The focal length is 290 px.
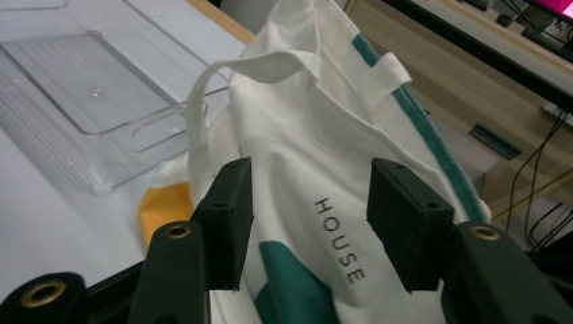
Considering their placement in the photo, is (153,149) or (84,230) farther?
(153,149)

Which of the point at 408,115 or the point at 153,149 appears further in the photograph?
the point at 153,149

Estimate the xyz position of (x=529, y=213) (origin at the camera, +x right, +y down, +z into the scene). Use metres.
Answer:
(1.150, 0.249, 1.380)

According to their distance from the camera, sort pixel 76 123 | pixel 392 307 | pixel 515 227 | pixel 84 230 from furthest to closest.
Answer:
pixel 515 227 → pixel 76 123 → pixel 84 230 → pixel 392 307

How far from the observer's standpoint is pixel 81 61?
36.9 cm

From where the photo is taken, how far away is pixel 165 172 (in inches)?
9.49

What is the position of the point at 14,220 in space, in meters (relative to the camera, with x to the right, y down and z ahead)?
(-0.210, 0.046, 0.225)

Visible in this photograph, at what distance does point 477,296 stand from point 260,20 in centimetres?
184.4

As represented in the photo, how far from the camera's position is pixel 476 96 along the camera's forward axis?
1.275 m

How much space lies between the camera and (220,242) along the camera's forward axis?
7.2cm

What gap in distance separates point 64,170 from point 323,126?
240 millimetres

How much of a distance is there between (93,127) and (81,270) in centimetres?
15.6

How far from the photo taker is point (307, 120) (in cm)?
20.6

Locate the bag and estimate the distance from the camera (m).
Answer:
[297, 127], 0.209 m

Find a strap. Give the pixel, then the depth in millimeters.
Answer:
[258,66], 181 millimeters

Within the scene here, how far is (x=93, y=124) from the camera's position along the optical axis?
311mm

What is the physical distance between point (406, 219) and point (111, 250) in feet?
0.785

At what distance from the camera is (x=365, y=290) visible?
16.8 centimetres

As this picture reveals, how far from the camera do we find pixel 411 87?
56.44 inches
